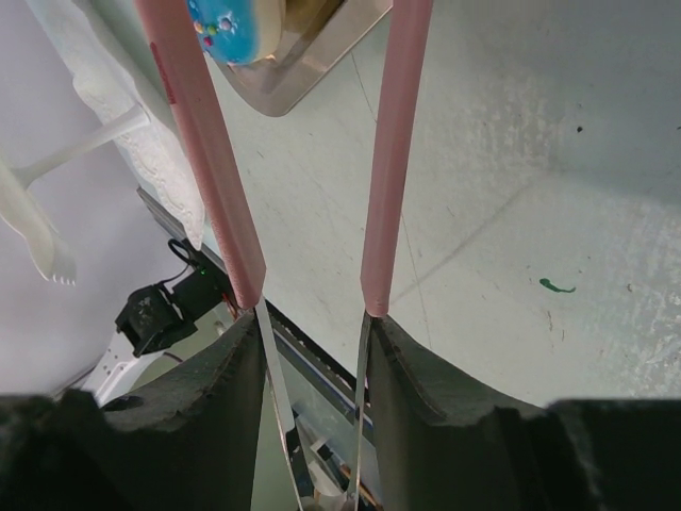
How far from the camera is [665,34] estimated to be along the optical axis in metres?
0.089

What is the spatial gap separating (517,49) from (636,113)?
31 mm

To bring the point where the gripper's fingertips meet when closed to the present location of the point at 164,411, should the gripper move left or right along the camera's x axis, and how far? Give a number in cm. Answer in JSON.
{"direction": "left", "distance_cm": 1.7}

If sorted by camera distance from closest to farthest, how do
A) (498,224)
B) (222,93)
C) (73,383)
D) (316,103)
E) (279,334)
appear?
1. (498,224)
2. (316,103)
3. (222,93)
4. (279,334)
5. (73,383)

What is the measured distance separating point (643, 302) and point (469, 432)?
111 millimetres

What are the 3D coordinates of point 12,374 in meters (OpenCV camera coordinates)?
(-0.651, 0.235, 0.865)

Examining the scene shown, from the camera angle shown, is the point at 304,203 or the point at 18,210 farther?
the point at 18,210

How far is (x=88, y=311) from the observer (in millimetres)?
919

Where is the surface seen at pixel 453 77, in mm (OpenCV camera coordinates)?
(32, -51, 132)

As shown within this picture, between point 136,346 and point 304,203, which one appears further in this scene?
point 136,346

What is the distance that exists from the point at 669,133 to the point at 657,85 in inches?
0.43

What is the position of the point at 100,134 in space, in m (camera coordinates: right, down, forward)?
(-0.222, -0.112, 0.409)

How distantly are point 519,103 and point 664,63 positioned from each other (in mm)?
34

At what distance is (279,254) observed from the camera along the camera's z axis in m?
0.380

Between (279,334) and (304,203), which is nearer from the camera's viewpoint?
(304,203)

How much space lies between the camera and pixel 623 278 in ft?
0.428

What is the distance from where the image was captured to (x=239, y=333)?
0.364ft

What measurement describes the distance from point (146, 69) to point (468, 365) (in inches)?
12.44

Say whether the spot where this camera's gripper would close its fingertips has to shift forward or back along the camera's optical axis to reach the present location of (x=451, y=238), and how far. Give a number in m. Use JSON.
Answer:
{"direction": "forward", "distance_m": 0.032}

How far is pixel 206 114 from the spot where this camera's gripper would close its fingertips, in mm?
73

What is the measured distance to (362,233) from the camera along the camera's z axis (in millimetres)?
239

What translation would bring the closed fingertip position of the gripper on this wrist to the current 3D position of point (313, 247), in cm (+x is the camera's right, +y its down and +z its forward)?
(-1.0, -2.4, 15.8)

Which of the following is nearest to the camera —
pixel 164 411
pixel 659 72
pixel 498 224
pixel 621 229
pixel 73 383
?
pixel 164 411

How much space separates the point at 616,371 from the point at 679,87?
98 millimetres

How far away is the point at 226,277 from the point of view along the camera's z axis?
64.8cm

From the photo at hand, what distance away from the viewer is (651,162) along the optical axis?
0.345ft

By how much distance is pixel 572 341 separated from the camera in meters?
0.163
